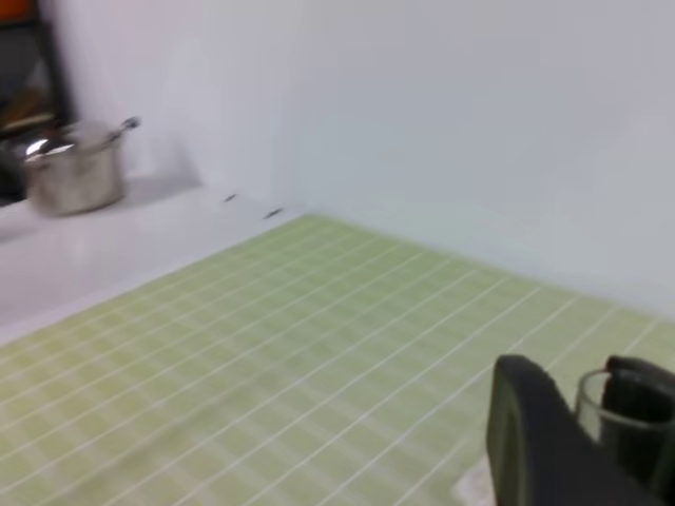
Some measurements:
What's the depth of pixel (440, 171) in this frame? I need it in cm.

91.3 cm

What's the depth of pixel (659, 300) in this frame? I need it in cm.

74.7 cm

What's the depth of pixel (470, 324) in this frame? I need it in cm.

76.1 cm

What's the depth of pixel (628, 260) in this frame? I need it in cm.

75.8 cm

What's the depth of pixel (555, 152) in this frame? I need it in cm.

77.4 cm

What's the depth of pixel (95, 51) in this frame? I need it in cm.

156.6 cm

